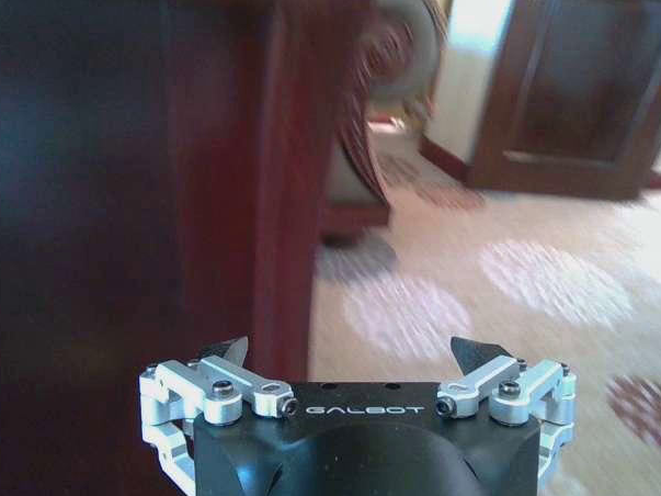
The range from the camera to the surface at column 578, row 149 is 6 ft.
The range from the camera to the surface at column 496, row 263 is 4 ft.
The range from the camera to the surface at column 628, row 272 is 5 ft.
